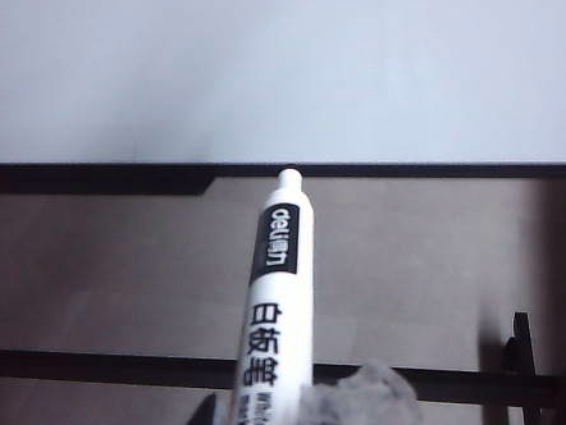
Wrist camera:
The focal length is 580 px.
Between the whiteboard at pixel (292, 17) and the point at (161, 408), how far is it, in cm? Number only. -> 97.5
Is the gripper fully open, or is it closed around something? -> It appears to be closed around an object.
How far is the point at (161, 408) from where the picture was taken, in cm? Number only. -> 119.0
In this picture, how far from the camera is the whiteboard at pixel (292, 17), in cm? Number only. -> 40.3
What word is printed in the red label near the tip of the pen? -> The label is black, and it says "deli".
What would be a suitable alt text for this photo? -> A white deli marker with Chinese lettering is held up in front of a pale board with a dark edge.
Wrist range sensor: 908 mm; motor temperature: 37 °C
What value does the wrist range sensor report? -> 908 mm
i need the depth for the point at (260, 309)
I need it in cm. Number only. -> 12.1
